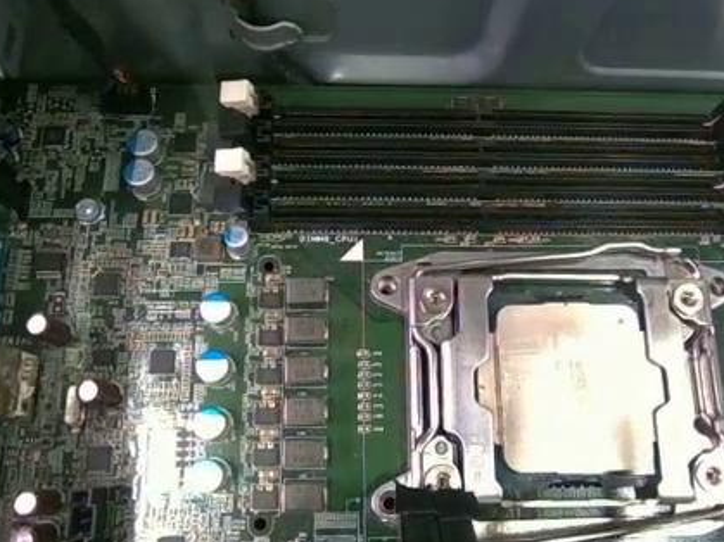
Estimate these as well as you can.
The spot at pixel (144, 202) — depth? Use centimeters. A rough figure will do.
about 20 centimeters
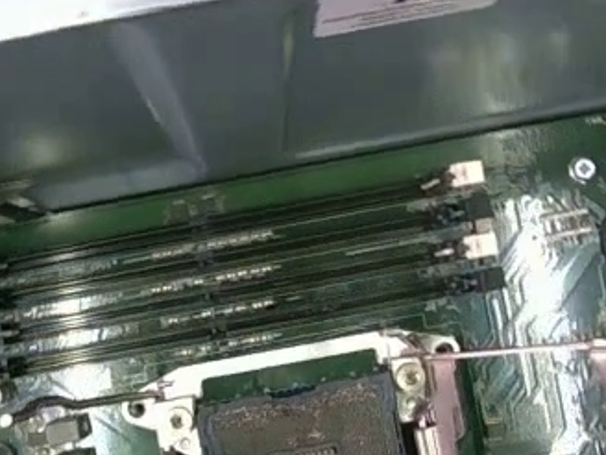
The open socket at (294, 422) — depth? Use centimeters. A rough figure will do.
about 22 centimeters
